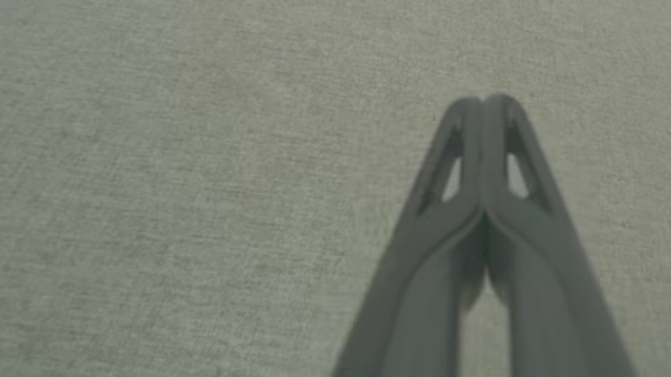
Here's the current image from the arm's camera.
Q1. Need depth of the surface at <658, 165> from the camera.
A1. Maybe 26.6 centimetres.

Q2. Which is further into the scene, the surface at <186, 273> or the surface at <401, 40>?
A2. The surface at <401, 40> is the farther one.

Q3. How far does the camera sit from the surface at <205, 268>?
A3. It's about 23.4 centimetres away.

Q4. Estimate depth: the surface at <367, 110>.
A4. Estimated at 28.4 centimetres.

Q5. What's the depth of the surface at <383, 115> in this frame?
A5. That's 28.2 centimetres.

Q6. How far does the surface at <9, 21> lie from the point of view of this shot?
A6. It's roughly 31.5 centimetres from the lens.

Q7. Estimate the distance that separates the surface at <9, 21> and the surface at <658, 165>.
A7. Estimated: 29.6 centimetres.

